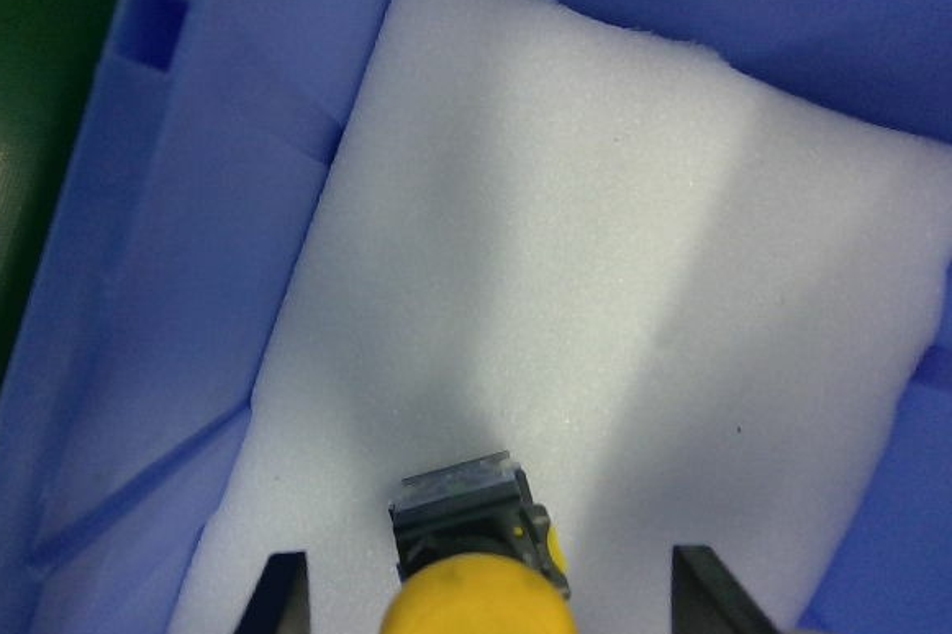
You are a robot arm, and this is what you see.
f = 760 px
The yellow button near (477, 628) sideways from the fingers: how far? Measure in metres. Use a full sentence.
The side-to-side move that centers the gripper on the yellow button near (477, 628) is 0.004 meters left.
